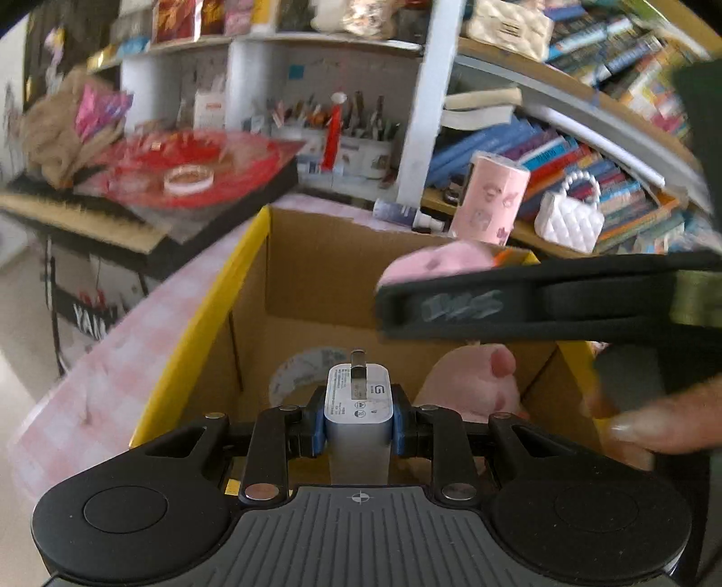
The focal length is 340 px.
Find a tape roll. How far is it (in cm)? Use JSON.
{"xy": [293, 370], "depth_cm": 25.2}
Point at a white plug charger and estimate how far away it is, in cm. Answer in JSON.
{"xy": [359, 398], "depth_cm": 11.5}
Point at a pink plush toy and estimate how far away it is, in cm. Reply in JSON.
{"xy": [469, 384], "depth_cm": 21.3}
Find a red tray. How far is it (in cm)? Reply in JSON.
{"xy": [244, 164], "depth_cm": 50.3}
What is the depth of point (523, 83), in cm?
46.7
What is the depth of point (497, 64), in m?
0.445
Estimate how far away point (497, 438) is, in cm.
8.2
